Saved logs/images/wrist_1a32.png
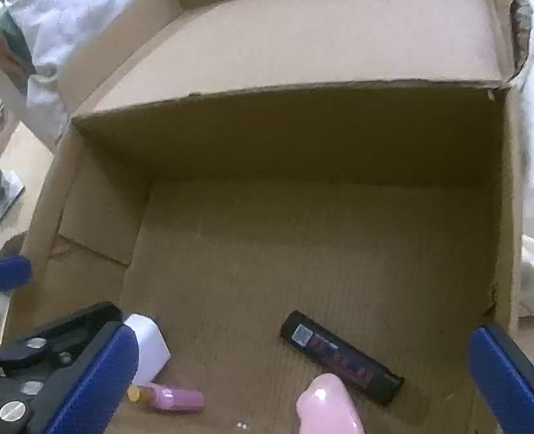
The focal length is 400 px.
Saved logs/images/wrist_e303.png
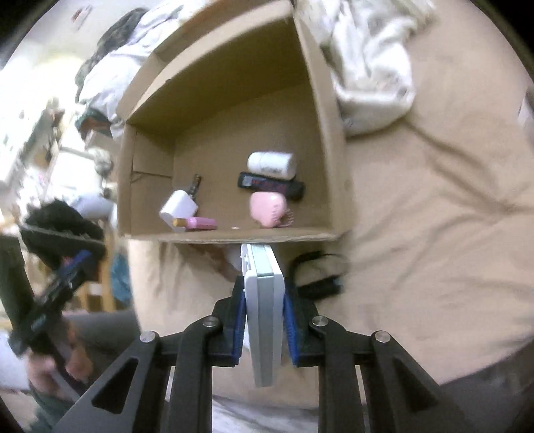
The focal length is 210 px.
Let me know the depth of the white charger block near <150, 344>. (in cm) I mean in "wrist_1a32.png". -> 25.1
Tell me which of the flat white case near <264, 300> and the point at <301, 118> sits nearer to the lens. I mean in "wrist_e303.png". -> flat white case near <264, 300>
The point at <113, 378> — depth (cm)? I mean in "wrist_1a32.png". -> 9.4
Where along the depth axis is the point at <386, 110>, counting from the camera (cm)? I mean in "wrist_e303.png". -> 14.9
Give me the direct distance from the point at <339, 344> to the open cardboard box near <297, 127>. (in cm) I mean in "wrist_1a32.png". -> 12.4
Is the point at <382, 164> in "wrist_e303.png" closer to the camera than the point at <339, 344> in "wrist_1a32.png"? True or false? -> True.
